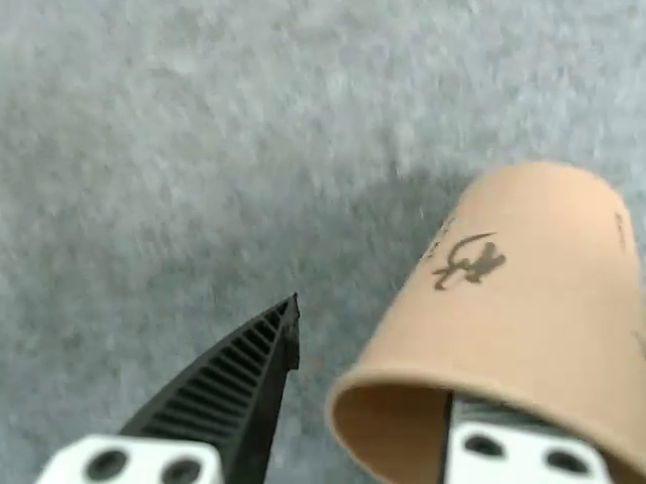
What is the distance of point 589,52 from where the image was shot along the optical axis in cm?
17.1

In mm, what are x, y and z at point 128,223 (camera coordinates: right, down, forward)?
(-81, -7, 194)

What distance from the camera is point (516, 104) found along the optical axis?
173 mm

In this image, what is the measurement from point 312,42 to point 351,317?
4.43 inches

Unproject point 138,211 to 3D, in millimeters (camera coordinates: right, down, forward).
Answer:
(-77, -13, 194)

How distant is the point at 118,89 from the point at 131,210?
0.054 meters

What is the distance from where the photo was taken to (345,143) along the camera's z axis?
182 mm

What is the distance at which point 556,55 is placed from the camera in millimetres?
172

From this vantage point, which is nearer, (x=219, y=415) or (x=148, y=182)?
(x=219, y=415)

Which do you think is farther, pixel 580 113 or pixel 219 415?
pixel 580 113

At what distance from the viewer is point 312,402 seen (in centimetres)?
17.3

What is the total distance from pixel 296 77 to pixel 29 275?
0.467ft

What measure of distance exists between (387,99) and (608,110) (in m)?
0.081

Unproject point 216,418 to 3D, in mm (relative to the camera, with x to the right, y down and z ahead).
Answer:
(-20, 34, 88)

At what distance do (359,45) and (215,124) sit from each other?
67 millimetres

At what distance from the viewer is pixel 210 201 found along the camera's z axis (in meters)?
0.189

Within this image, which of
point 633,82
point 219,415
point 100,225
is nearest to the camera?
point 219,415

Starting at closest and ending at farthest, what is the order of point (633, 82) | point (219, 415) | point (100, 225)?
point (219, 415)
point (633, 82)
point (100, 225)

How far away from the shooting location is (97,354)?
18.7 centimetres

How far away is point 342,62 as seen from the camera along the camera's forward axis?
18.5cm

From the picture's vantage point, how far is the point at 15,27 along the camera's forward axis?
0.697 feet

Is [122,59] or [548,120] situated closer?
[548,120]
